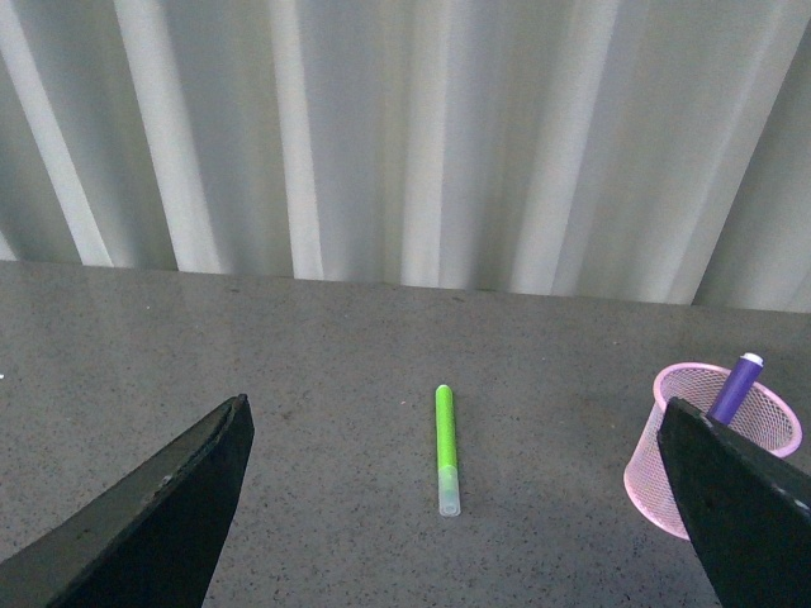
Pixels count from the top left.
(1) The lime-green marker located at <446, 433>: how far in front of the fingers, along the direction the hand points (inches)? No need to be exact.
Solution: 10
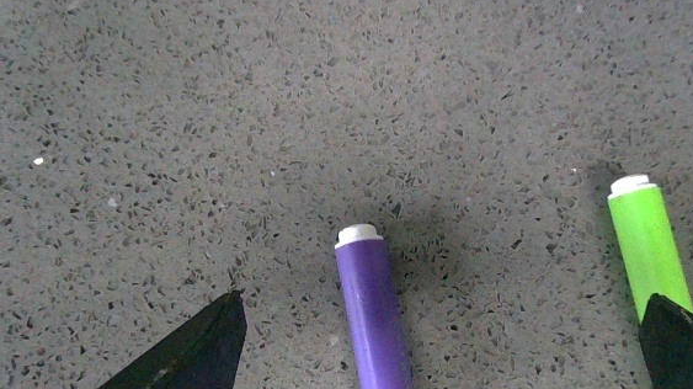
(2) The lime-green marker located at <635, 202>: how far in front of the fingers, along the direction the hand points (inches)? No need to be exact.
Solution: 2
